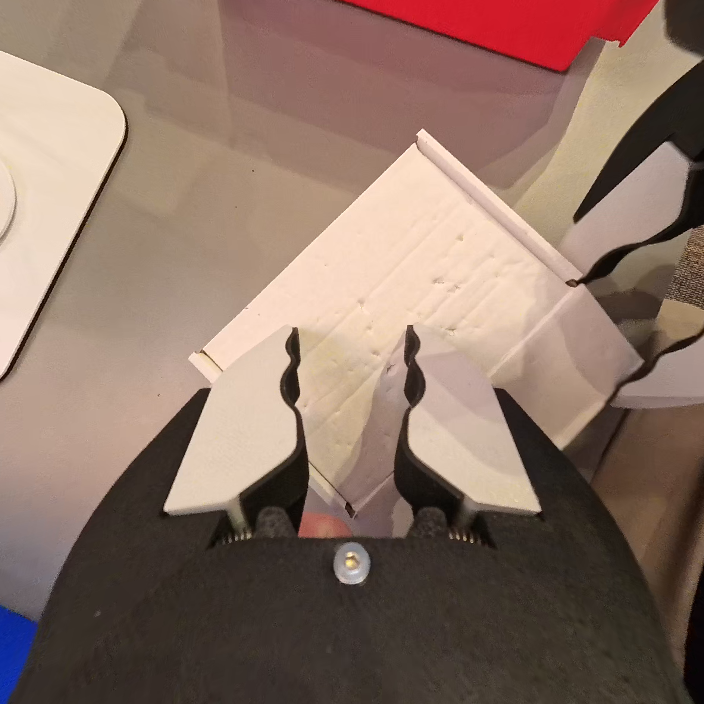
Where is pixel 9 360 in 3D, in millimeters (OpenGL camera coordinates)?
(-227, -6, -201)

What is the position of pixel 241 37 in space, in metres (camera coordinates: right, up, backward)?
(-0.078, 0.224, -0.216)

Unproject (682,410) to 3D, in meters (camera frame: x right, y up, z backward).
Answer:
(0.213, -0.038, -0.192)

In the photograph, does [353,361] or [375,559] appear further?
[353,361]

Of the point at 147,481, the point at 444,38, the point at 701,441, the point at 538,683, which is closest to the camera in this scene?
the point at 538,683

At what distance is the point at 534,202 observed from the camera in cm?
19.7

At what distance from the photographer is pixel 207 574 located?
48 mm

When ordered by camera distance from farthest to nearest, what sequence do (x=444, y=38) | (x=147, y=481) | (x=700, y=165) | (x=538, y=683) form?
(x=444, y=38)
(x=700, y=165)
(x=147, y=481)
(x=538, y=683)

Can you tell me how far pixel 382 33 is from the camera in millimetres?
212

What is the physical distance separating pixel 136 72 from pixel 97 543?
0.305 meters

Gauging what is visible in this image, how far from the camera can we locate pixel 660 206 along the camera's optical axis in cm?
11.3

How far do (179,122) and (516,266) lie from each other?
0.244 m

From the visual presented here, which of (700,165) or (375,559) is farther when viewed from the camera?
(700,165)

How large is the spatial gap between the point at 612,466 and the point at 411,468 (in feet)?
0.665

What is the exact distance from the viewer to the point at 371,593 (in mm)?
45

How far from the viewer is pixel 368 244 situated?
148 millimetres

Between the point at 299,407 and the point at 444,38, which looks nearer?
the point at 299,407

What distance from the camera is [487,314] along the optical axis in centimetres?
14.2

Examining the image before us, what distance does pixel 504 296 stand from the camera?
0.468ft

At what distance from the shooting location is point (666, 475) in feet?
0.612

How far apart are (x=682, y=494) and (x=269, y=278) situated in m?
0.294

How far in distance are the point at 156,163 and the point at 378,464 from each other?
0.810 feet

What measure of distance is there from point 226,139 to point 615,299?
27.9cm
